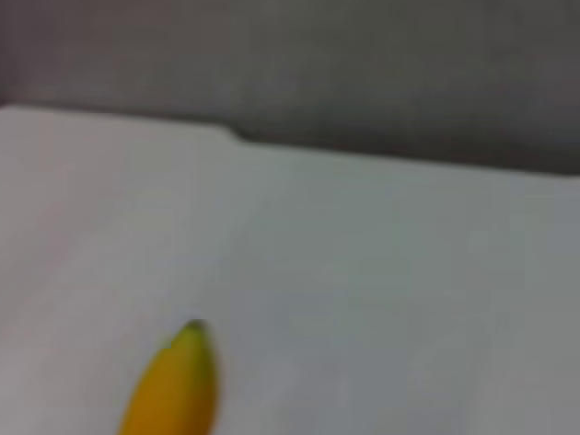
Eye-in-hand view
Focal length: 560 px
**Question:** Which object lies further away from the lens, the point at x=422, y=99 or the point at x=125, y=340?
**Answer:** The point at x=422, y=99

**Question:** Check whether the distance from the camera to the point at x=295, y=323 is below 20 cm. True or false?
**Answer:** False

**Question:** I want to know how far the point at x=414, y=80 is from the camera.
**Answer:** 48.4 cm

**Question:** Give me the depth of the point at x=41, y=98.
**Answer:** 77.8 cm

**Question:** Estimate depth: the point at x=310, y=283.
**Answer:** 41.6 cm

**Question:** What's the length of the vector from the point at x=414, y=80 to the point at x=310, y=283?
**Answer:** 20.4 cm

